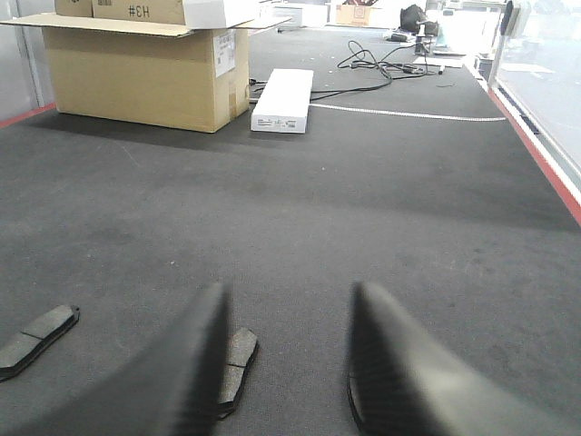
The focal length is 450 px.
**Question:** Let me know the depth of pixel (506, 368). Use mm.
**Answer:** 471 millimetres.

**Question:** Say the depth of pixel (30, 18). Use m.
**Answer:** 1.031 metres.

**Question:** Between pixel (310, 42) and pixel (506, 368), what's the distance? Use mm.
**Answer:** 2424 millimetres.

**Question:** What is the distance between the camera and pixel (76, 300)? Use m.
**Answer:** 0.547 metres.

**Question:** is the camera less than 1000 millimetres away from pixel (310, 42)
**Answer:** No.

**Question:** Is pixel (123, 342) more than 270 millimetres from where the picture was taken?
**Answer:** Yes.

